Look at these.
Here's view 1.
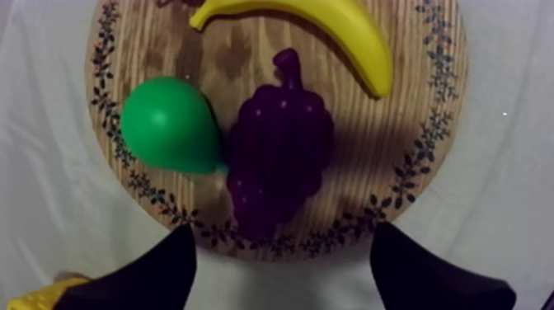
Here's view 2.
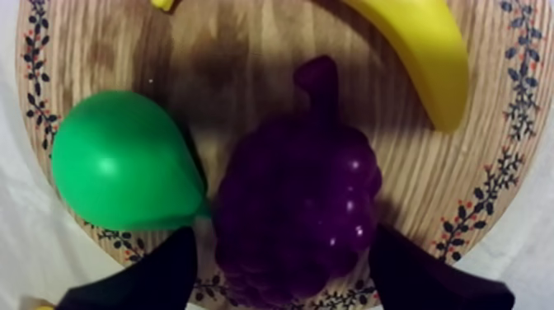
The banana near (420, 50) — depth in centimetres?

11.7 cm

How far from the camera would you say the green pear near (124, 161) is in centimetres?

11.9 cm

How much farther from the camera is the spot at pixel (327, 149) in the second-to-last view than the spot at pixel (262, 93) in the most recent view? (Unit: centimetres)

5.8 cm

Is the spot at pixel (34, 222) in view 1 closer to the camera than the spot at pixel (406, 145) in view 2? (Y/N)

N

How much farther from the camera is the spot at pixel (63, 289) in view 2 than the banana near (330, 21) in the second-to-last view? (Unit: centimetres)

5.1 cm

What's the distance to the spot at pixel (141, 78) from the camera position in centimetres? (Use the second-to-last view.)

26.6 cm

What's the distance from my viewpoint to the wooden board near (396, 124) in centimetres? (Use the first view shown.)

22.8 cm

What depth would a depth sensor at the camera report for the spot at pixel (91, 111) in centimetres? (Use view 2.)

11.9 cm

